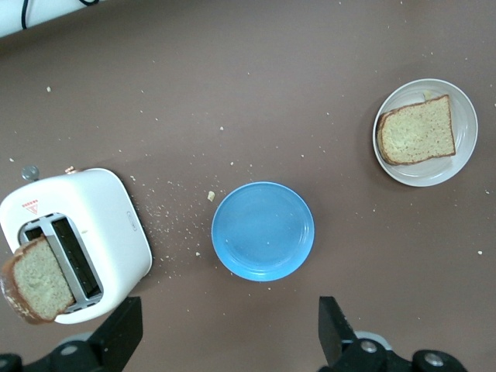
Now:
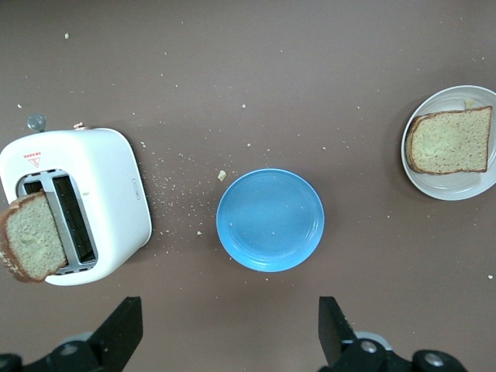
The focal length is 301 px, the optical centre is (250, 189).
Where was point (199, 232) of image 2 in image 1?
[198, 253]
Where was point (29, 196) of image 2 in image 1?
[32, 242]
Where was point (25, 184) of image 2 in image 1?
[26, 232]
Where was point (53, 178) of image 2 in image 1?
[52, 222]
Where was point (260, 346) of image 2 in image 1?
[273, 355]
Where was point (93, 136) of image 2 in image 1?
[84, 178]
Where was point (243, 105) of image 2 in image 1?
[221, 128]
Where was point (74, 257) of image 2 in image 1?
[80, 294]
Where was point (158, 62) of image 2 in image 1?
[136, 100]
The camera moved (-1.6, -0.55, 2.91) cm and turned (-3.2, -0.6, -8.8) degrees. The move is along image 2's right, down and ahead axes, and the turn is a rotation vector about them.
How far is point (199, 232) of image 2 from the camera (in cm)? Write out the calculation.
Match in image 1: (198, 253)
Lens distortion: small
Without the rotation = (198, 253) rotated by (3.2, 0.6, 8.8) degrees = (194, 227)
Parallax in x = 194 - 199 = -5 px, too small to triangulate
Depth ≈ 58.2 cm
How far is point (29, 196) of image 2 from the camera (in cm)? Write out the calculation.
Match in image 1: (32, 242)
Lens distortion: small
Without the rotation = (32, 242) rotated by (3.2, 0.6, 8.8) degrees = (34, 191)
Parallax in x = 34 - 29 = 5 px, too small to triangulate
Depth ≈ 39.3 cm
